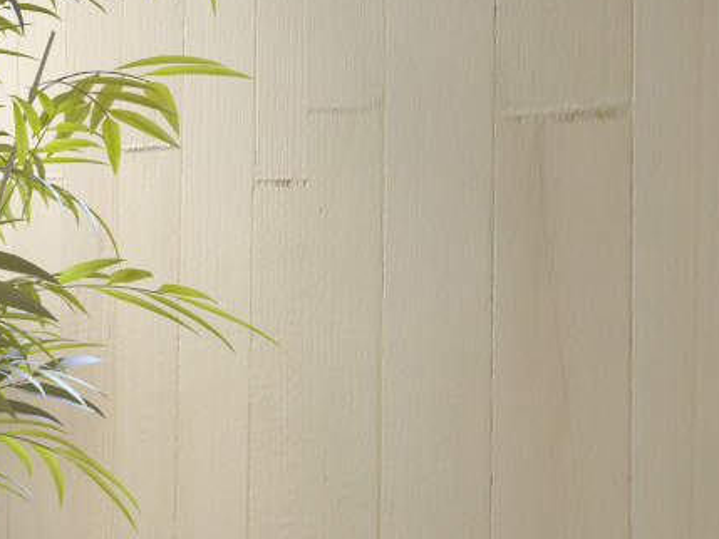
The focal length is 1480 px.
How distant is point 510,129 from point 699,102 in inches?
9.3

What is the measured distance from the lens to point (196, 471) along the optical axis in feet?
6.29

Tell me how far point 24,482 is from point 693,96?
1462mm

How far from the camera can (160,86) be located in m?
1.64

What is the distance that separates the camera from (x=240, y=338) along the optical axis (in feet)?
6.00

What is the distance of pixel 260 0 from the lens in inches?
70.4

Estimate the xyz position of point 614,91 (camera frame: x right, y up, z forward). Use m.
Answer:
(0.23, 0.16, 1.31)

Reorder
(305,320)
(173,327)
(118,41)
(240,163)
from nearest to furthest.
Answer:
1. (305,320)
2. (240,163)
3. (173,327)
4. (118,41)

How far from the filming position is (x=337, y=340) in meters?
1.66

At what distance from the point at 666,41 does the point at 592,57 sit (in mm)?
89

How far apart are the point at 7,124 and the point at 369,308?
3.41 ft

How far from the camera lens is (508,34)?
1421 millimetres

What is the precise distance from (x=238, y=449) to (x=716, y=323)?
0.78 meters

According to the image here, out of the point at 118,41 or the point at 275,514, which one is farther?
the point at 118,41

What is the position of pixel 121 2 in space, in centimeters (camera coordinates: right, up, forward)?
(-34, 38, 209)

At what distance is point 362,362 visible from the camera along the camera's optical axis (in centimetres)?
162

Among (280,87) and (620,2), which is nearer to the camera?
(620,2)

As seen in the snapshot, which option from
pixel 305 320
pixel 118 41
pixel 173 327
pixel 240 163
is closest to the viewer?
pixel 305 320

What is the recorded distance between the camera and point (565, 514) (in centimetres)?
137

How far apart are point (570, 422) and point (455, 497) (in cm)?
19

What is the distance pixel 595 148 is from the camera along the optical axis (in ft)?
4.36

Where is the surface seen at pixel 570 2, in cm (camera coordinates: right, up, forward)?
(19, 25, 135)

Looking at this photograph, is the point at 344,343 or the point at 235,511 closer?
the point at 344,343
